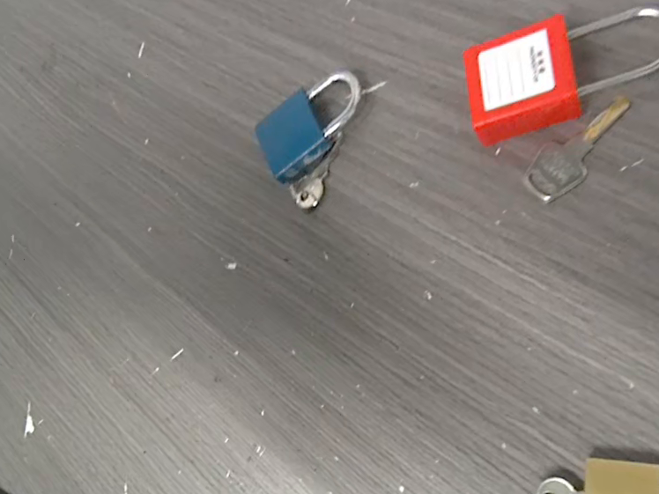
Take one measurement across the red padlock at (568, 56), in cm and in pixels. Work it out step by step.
Actual size ≈ 3.7 cm
Edges: (555, 16), (582, 95)
Size in the image = sqrt((582 - 555)^2 + (95 - 16)^2) = 83 px
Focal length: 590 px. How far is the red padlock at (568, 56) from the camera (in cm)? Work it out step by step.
Depth = focal length * actual size / size in the image = 590 * 3.7 / 83 = 26.3 cm
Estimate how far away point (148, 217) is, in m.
0.375
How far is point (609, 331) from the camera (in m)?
0.242
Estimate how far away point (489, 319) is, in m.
0.265
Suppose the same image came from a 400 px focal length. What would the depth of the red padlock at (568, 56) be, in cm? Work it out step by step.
Depth = focal length * actual size / size in the image = 400 * 3.7 / 83 = 17.8 cm
